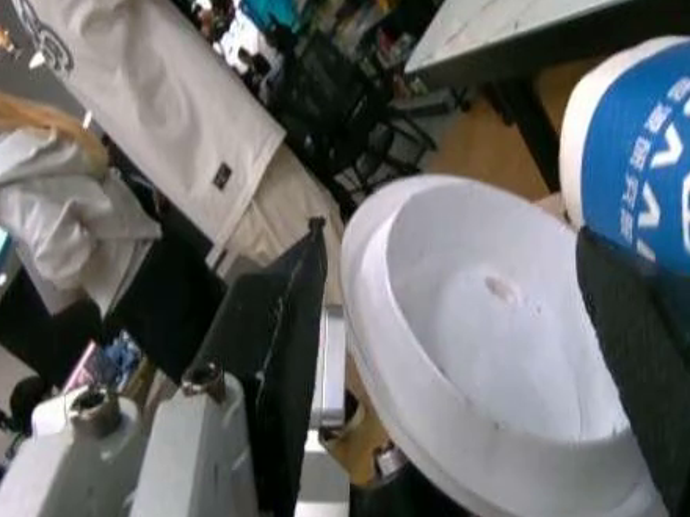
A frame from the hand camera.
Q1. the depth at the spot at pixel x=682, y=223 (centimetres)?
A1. The camera is 11 cm from the spot at pixel x=682, y=223.

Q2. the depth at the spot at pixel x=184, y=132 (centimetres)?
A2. The camera is 120 cm from the spot at pixel x=184, y=132.

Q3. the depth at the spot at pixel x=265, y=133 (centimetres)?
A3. The camera is 122 cm from the spot at pixel x=265, y=133.

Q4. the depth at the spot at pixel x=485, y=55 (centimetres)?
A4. The camera is 57 cm from the spot at pixel x=485, y=55.

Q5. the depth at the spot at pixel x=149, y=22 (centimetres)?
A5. The camera is 115 cm from the spot at pixel x=149, y=22.

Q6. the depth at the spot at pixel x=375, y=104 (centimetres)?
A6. The camera is 305 cm from the spot at pixel x=375, y=104.

